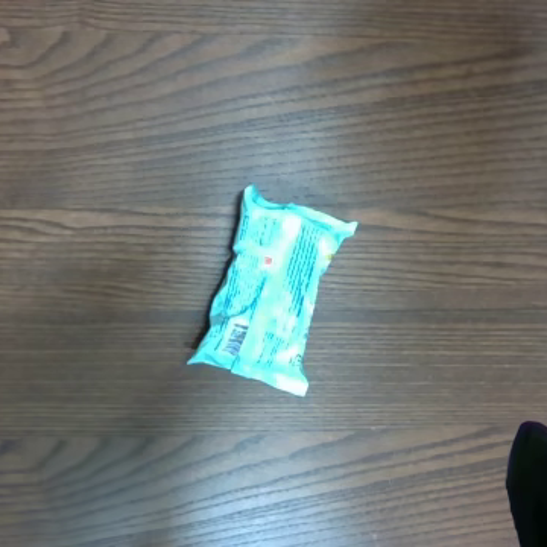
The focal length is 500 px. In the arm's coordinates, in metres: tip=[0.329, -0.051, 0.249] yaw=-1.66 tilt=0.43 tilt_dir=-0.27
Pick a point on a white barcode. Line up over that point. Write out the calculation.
White barcode: pixel (237, 333)
Where the gripper would land: (208, 313)
Gap right in the image ≈ 0.019 m
Gap up in the image ≈ -0.012 m
Image right, in the arm's axes = (cos(yaw), sin(yaw)) = (cos(-1.66), sin(-1.66)) = (-0.089, -0.996)
Image up, in the arm's axes = (-sin(yaw), cos(yaw)) = (0.996, -0.089)
Move = gap right * image right + gap up * image up = 0.019 * (-0.089, -0.996) + (-0.012) * (0.996, -0.089) = (-0.014, -0.018) m
Target = tip + move = (0.329, -0.051) + (-0.014, -0.018) = (0.315, -0.069) m
Length of the move = sqrt((-0.014)^2 + (-0.018)^2) = 0.023 m
Lined up already (within 0.02 m)? 0.023 >= 0.02, so no
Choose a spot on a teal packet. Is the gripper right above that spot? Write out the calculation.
Teal packet: pixel (289, 237)
Where the gripper would land: (208, 313)
Gap right in the image ≈ 0.052 m
Gap up in the image ≈ 0.051 m
Image right, in the arm's axes = (cos(yaw), sin(yaw)) = (cos(-1.66), sin(-1.66)) = (-0.089, -0.996)
Image up, in the arm's axes = (-sin(yaw), cos(yaw)) = (0.996, -0.089)
Move = gap right * image right + gap up * image up = 0.052 * (-0.089, -0.996) + 0.051 * (0.996, -0.089) = (0.046, -0.056) m
Target = tip + move = (0.329, -0.051) + (0.046, -0.056) = (0.375, -0.107) m
Length of the move = sqrt(0.046^2 + (-0.056)^2) = 0.072 m
Lined up (within 0.02 m)? 0.072 >= 0.02, so no
